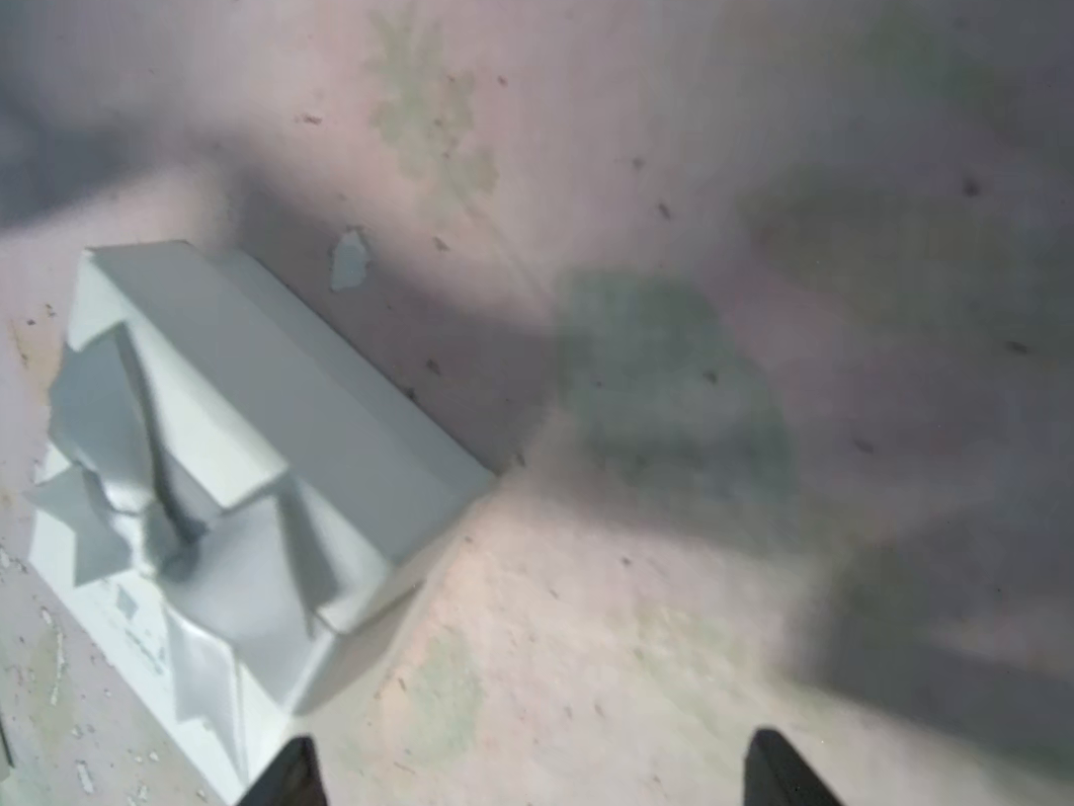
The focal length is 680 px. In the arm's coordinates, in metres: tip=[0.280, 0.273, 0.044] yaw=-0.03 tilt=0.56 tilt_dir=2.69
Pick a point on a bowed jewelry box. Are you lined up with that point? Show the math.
Bowed jewelry box: at (272, 414)
Spot straight below the gripper: (607, 640)
Gap right in the picture ≈ -0.043 m
Gap up in the picture ≈ 0.041 m
Picture right, in the arm's axes = (cos(yaw), sin(yaw)) = (cos(-0.03), sin(-0.03)) = (1.000, -0.030)
Picture up, in the arm's axes = (-sin(yaw), cos(yaw)) = (0.030, 1.000)
Move = gap right · picture right + gap up · picture up = -0.043 · (1.000, -0.030) + 0.041 · (0.030, 1.000) = (-0.042, 0.042) m
New position = tip + move = (0.280, 0.273) + (-0.042, 0.042) = (0.238, 0.315) m
Length of the move = √((-0.042)² + 0.042²) = 0.059 m
Lined up (within 0.02 m)? 0.059 ≥ 0.02, so no
